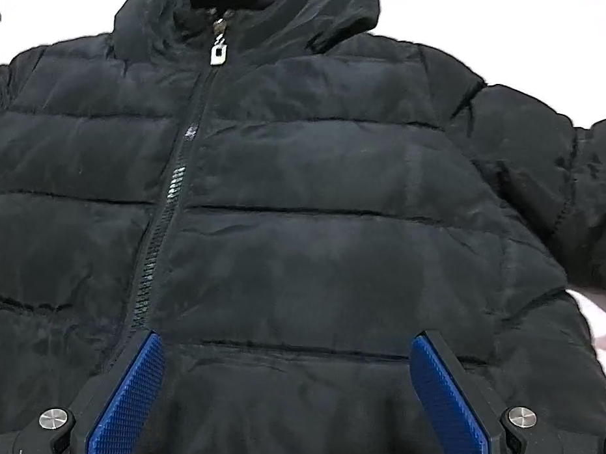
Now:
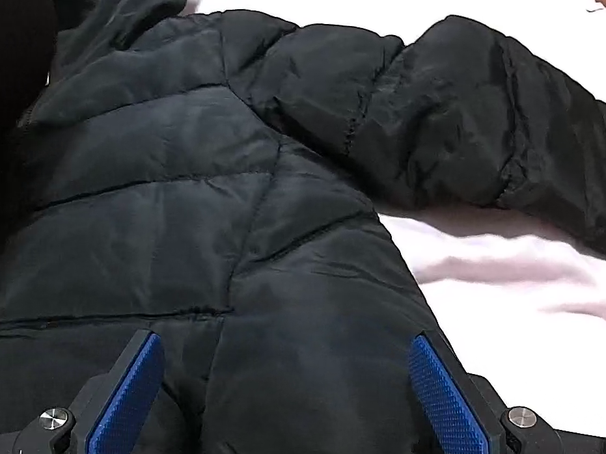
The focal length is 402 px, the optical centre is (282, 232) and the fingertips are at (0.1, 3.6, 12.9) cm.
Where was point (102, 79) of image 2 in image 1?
[307, 82]
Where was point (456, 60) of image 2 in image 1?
out of view
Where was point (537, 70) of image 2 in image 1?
out of view
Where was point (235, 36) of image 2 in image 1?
[441, 79]
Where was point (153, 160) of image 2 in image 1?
[386, 193]
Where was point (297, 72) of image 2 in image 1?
[511, 139]
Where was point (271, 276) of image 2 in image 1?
[520, 335]
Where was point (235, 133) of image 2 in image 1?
[465, 186]
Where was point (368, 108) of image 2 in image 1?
[575, 196]
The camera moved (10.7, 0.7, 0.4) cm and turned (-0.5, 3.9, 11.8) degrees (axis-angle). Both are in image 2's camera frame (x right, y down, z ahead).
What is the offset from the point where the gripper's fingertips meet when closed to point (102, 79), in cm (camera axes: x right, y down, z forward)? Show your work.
In image 1: (307, 82)
Lens distortion: too large to triangulate
Depth by eye ≈ 25.8 cm
Right of the camera ≈ -13.2 cm
Down from the camera ≈ -11.3 cm
From the fingertips = (right, down, depth) - fingertips = (-13.2, -11.3, 25.8) - (0.1, 3.6, 12.9) = (-13.3, -14.9, 12.9) cm
Between the fingers? no
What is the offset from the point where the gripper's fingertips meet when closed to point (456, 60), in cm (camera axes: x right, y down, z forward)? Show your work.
In image 1: out of view, so can't triangulate
Depth by eye ≈ 19.9 cm
Right of the camera ≈ 9.9 cm
Down from the camera ≈ -9.8 cm
From the fingertips = (right, down, depth) - fingertips = (9.9, -9.8, 19.9) - (0.1, 3.6, 12.9) = (9.8, -13.4, 7.0) cm
Between the fingers? no
